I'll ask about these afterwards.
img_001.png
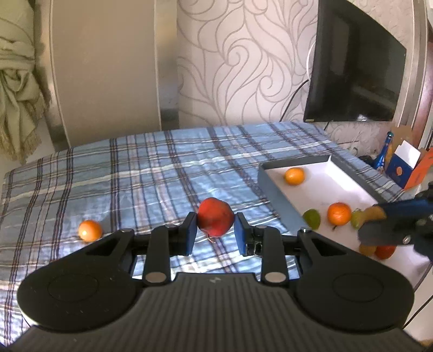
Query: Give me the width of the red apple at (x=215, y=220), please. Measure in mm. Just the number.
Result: 28
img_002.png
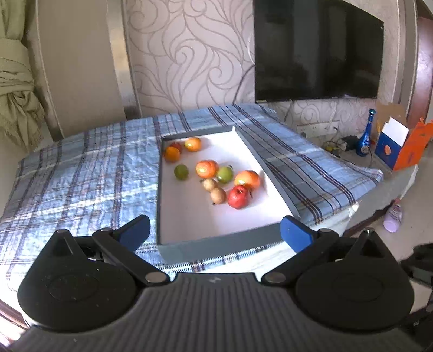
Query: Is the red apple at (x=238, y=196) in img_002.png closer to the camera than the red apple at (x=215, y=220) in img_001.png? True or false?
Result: false
